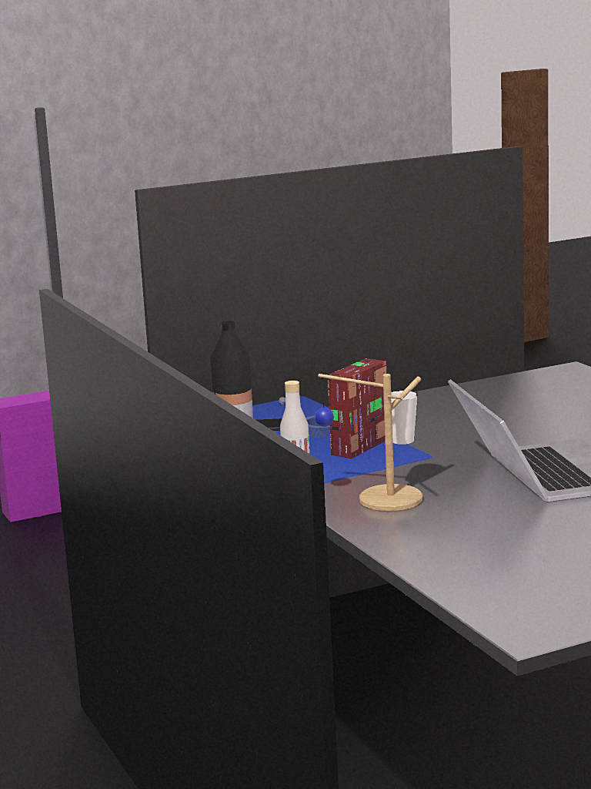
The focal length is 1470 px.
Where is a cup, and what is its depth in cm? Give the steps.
Position in the image: (404, 418)
Edge pixels: (401, 444), (405, 397)
Size in the image = √((405 - 401)² + (444 - 397)²) = 47 px
Real size ≈ 10.3 cm
Depth = focal length × real size / size in the image = 1470 × 10.3 / 47 = 322.1 cm
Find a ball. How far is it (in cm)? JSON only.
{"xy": [324, 417], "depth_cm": 300.6}
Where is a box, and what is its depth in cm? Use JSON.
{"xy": [357, 408], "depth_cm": 329.7}
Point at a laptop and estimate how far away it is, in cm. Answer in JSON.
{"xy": [547, 460], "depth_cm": 319.1}
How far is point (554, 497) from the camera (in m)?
2.984
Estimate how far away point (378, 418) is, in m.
3.374
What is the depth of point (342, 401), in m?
3.277
